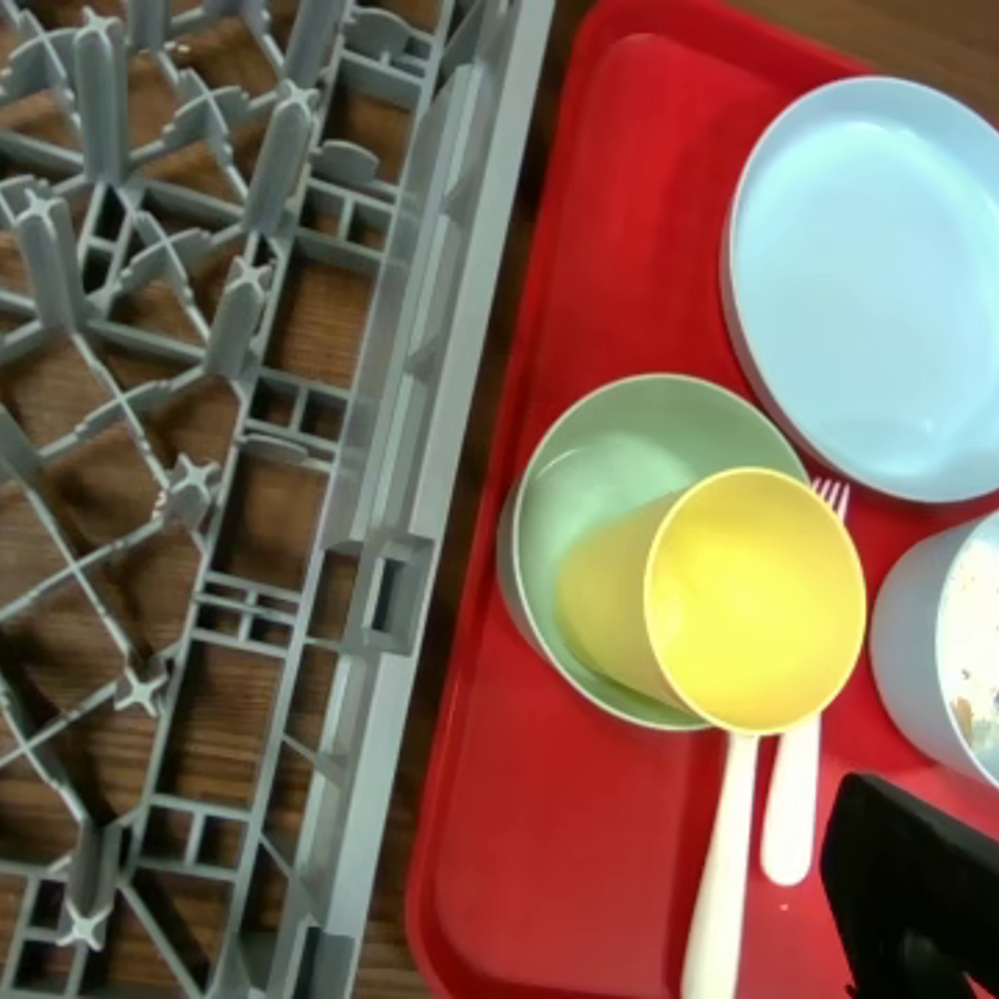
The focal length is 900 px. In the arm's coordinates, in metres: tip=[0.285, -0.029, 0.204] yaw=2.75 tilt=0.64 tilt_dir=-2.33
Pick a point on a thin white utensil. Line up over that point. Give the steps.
Thin white utensil: at (786, 850)
Spot straight below the gripper: (222, 687)
Error right in the picture ≈ 0.216 m
Error up in the picture ≈ -0.063 m
Picture right, in the arm's axes = (cos(yaw), sin(yaw)) = (cos(2.75), sin(2.75)) = (-0.924, 0.382)
Picture up, in the arm's axes = (-sin(yaw), cos(yaw)) = (-0.382, -0.924)
Move = error right × picture right + error up × picture up = 0.216 × (-0.924, 0.382) + (-0.063) × (-0.382, -0.924) = (-0.176, 0.141) m
New position = tip + move = (0.285, -0.029) + (-0.176, 0.141) = (0.109, 0.112) m
Length of the move = √((-0.176)² + 0.141²) = 0.226 m
Lined up before moving (within 0.02 m)? 0.226 ≥ 0.02, so no
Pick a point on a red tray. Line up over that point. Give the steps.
Red tray: at (570, 795)
Spot straight below the gripper: (222, 687)
Error right in the picture ≈ 0.129 m
Error up in the picture ≈ -0.040 m
Picture right, in the arm's axes = (cos(yaw), sin(yaw)) = (cos(2.75), sin(2.75)) = (-0.924, 0.382)
Picture up, in the arm's axes = (-sin(yaw), cos(yaw)) = (-0.382, -0.924)
Move = error right × picture right + error up × picture up = 0.129 × (-0.924, 0.382) + (-0.040) × (-0.382, -0.924) = (-0.104, 0.086) m
New position = tip + move = (0.285, -0.029) + (-0.104, 0.086) = (0.181, 0.057) m
Length of the move = √((-0.104)² + 0.086²) = 0.135 m
Lined up before moving (within 0.02 m)? 0.135 ≥ 0.02, so no
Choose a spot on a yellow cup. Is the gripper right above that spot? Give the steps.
Yellow cup: at (711, 600)
Spot straight below the gripper: (222, 687)
Error right in the picture ≈ 0.169 m
Error up in the picture ≈ 0.032 m
Picture right, in the arm's axes = (cos(yaw), sin(yaw)) = (cos(2.75), sin(2.75)) = (-0.924, 0.382)
Picture up, in the arm's axes = (-sin(yaw), cos(yaw)) = (-0.382, -0.924)
Move = error right × picture right + error up × picture up = 0.169 × (-0.924, 0.382) + 0.032 × (-0.382, -0.924) = (-0.168, 0.035) m
New position = tip + move = (0.285, -0.029) + (-0.168, 0.035) = (0.117, 0.006) m
Length of the move = √((-0.168)² + 0.035²) = 0.172 m
Lined up (within 0.02 m)? 0.172 ≥ 0.02, so no
